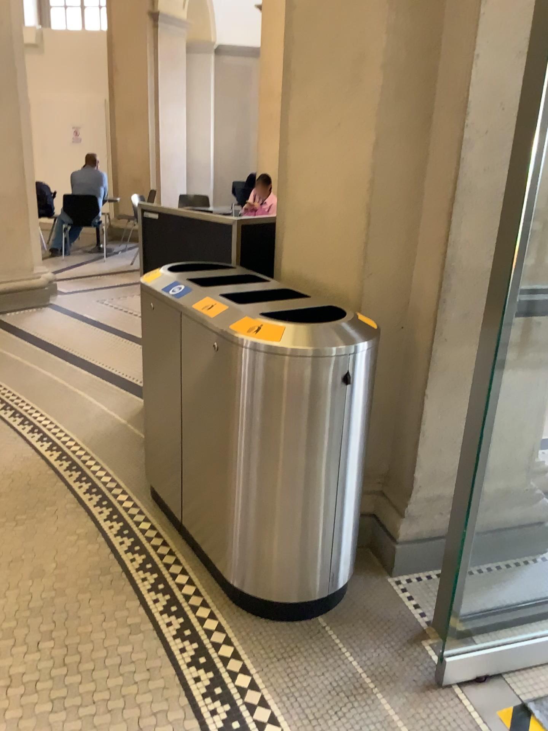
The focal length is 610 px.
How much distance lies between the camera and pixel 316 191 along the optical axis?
2338 millimetres

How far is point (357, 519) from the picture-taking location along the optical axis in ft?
7.93

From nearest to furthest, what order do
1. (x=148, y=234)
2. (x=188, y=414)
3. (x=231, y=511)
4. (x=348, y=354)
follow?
(x=348, y=354)
(x=231, y=511)
(x=188, y=414)
(x=148, y=234)

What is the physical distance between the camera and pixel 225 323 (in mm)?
1872

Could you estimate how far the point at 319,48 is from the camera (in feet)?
7.24

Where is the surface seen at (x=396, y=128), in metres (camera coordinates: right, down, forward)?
(0.40, -0.78, 2.02)

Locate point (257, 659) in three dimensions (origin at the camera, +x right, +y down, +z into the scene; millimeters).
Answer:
(-57, 922, 1896)

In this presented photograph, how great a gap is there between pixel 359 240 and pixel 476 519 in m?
1.17

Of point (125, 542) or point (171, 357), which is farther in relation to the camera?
point (125, 542)

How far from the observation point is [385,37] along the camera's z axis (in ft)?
6.31

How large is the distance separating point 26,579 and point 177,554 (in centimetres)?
55

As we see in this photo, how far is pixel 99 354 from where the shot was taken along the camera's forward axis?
4508 millimetres

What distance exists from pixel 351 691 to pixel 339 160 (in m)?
1.75

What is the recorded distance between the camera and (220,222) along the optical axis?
291cm

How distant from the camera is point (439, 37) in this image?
193cm

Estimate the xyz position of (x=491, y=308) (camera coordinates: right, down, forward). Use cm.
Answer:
(59, -15, 166)

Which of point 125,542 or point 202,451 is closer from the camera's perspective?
point 202,451

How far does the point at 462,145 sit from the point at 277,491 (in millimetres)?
1221

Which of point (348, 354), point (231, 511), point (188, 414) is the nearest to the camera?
point (348, 354)

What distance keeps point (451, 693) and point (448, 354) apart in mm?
1073

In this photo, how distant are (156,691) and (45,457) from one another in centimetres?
157

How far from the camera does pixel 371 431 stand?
8.00ft

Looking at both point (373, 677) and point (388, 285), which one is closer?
point (373, 677)
